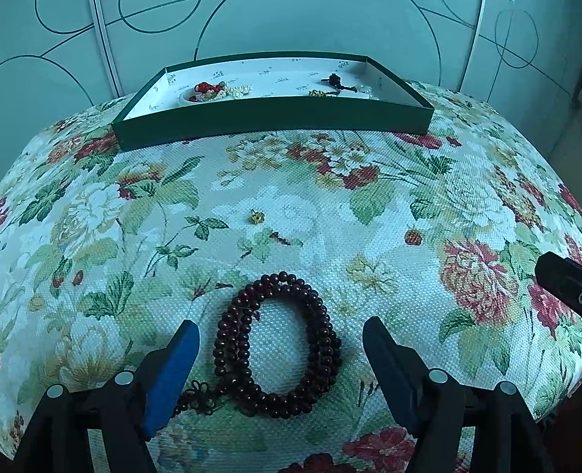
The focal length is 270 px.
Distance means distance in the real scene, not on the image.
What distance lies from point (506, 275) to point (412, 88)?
0.239 metres

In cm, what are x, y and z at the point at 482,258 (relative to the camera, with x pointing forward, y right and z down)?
(15.8, 14.0, 1.3)

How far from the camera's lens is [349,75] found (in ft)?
1.226

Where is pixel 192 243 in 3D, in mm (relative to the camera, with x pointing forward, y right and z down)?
(160, -62, 4)

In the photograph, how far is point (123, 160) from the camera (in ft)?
0.726

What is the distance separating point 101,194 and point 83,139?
170 mm

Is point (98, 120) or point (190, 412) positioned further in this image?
point (98, 120)

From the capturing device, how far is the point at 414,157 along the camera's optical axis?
0.229 metres

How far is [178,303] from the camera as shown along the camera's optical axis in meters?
0.134

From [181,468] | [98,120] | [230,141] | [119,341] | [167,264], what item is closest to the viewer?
[181,468]

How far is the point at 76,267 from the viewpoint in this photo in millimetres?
145

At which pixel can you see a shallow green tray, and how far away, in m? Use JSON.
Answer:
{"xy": [273, 122], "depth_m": 0.236}

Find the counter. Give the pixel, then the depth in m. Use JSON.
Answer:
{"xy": [473, 190], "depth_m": 0.205}

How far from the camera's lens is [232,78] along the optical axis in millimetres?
352

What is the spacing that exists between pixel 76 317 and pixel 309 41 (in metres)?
0.502

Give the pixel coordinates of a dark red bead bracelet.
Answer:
[278, 347]

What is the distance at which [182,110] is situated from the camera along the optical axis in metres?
0.209

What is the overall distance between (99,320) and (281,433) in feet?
0.395

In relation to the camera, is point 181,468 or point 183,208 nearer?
point 181,468

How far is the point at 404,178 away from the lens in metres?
0.206
